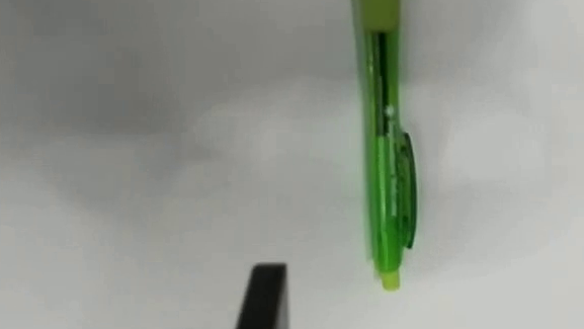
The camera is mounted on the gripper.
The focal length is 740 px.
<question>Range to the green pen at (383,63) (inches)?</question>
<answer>Approximately 8.0 inches.</answer>
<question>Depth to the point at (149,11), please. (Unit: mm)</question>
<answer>Approximately 191 millimetres.</answer>
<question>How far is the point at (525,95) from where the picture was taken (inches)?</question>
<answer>Its depth is about 8.7 inches.</answer>
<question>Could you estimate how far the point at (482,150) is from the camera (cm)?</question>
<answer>Looks like 22.6 centimetres.</answer>
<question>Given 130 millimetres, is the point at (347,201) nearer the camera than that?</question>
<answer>no</answer>
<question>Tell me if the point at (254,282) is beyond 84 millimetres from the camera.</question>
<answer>yes</answer>
